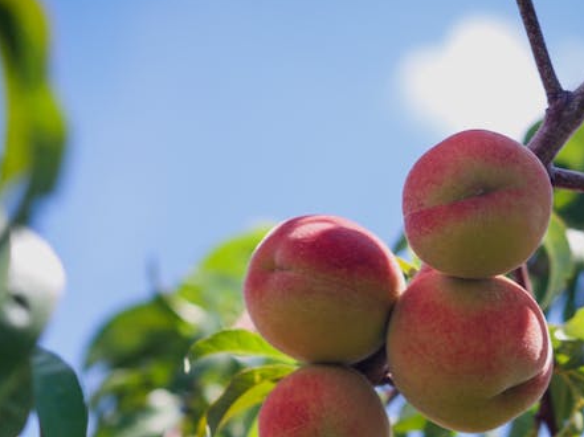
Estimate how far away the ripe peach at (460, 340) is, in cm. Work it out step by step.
Opposite edges: (386, 351), (553, 351)
Real size ≈ 6.8 cm
Size in pixels = 553 - 386 = 167 px
Focal length ≈ 2540 px
Distance = focal length * real size / size in pixels = 2540 * 6.8 / 167 = 103.4 cm
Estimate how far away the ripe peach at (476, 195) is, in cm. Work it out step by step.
Opposite edges: (401, 204), (553, 204)
Real size ≈ 6.1 cm
Size in pixels = 553 - 401 = 152 px
Distance = focal length * real size / size in pixels = 2540 * 6.1 / 152 = 101.9 cm
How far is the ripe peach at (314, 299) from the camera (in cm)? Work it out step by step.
Opposite edges: (242, 289), (404, 289)
Real size ≈ 6.7 cm
Size in pixels = 404 - 242 = 162 px
Distance = focal length * real size / size in pixels = 2540 * 6.7 / 162 = 105.0 cm
